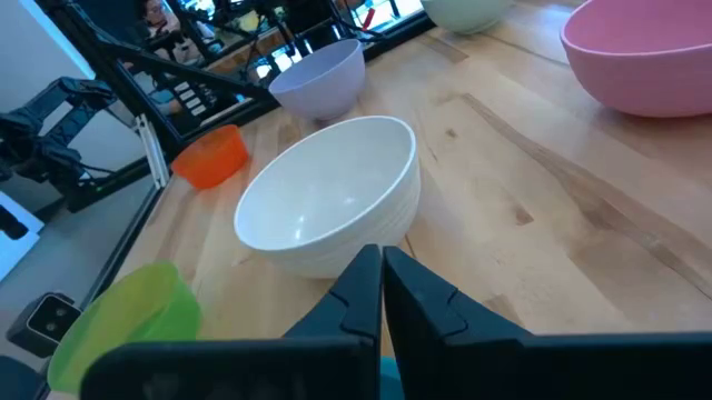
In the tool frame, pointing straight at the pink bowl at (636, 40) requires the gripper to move up.
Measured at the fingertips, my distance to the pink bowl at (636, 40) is 33.3 cm.
